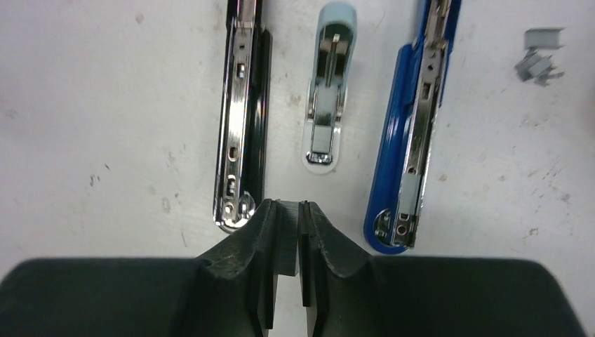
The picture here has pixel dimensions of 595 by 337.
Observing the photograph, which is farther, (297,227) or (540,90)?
(540,90)

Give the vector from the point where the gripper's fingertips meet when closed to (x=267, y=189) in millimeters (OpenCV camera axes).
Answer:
(-18, -2, 82)

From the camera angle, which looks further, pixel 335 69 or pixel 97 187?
pixel 97 187

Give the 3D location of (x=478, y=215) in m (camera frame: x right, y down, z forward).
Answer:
(0.136, 0.035, 0.225)

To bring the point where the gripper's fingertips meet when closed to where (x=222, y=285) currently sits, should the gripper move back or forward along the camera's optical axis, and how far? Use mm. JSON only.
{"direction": "back", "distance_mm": 106}

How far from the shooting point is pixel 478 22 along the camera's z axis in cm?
22.2

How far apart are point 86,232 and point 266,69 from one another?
0.625ft

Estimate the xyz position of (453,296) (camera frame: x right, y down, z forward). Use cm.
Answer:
(1.6, 1.3, 3.1)

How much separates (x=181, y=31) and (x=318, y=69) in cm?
11.7

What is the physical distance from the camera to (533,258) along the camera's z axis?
0.224 metres

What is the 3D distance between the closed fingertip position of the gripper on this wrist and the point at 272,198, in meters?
0.084

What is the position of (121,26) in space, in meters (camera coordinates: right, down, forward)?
(-0.135, -0.109, 0.233)

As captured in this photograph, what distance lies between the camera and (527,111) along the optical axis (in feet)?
0.727

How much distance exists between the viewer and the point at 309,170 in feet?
0.735

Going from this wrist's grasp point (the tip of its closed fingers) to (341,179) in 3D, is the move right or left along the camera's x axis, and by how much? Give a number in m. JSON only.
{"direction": "right", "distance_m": 0.038}

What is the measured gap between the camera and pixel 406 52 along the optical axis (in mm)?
216

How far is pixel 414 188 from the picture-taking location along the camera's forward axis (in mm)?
199

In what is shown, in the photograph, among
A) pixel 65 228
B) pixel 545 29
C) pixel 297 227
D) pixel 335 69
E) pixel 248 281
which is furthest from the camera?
pixel 65 228

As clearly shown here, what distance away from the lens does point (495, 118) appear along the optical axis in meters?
0.223

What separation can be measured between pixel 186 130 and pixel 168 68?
5.0 cm

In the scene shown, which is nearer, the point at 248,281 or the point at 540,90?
the point at 248,281

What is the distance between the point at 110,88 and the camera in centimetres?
23.5

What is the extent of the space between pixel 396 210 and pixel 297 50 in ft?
0.445

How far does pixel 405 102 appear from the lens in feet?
0.685

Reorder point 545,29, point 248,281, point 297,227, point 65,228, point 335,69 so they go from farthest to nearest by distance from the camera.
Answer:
point 65,228, point 545,29, point 335,69, point 297,227, point 248,281

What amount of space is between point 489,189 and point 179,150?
0.235m

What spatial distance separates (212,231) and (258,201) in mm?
45
